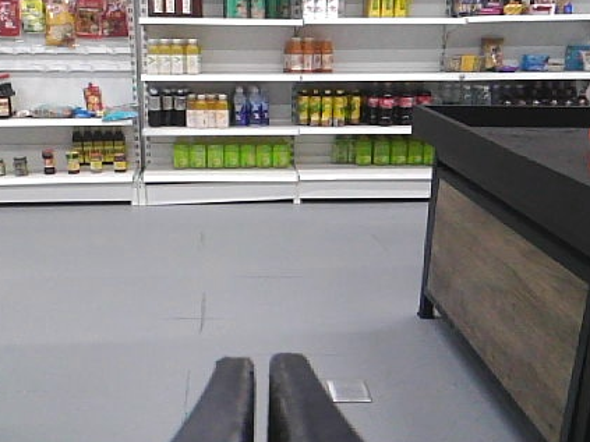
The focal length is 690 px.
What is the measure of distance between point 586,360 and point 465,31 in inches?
123.71

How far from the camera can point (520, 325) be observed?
1.698 metres

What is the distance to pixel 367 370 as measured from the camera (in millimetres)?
2114

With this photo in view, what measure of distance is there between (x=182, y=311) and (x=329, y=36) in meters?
2.215

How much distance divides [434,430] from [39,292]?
5.318ft

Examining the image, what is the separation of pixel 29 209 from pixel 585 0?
3.436 metres

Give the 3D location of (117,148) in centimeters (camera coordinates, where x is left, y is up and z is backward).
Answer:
(103.1, 42.2, -396.9)

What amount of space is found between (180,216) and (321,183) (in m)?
0.841

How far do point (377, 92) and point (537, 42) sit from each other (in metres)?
1.019

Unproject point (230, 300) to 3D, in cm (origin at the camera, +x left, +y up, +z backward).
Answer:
(24.8, -30.5, -262.5)

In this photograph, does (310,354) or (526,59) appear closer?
(310,354)

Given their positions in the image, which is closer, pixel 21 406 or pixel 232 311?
pixel 21 406

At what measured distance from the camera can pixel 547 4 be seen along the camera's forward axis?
3.978m

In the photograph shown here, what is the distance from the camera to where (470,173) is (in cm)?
176.5

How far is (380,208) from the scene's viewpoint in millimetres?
3921

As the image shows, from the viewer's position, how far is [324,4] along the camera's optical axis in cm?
387.0

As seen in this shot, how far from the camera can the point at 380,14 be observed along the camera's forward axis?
3936 mm

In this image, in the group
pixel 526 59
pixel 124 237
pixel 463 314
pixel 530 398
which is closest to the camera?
pixel 530 398

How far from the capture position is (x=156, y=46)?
3746 millimetres

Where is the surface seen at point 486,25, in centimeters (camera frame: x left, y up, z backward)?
(-111.6, 114.8, -417.6)

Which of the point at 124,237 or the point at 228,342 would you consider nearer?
the point at 228,342

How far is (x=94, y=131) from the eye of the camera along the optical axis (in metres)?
4.040

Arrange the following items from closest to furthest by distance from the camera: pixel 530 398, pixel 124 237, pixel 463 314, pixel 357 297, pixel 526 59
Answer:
pixel 530 398 < pixel 463 314 < pixel 357 297 < pixel 124 237 < pixel 526 59
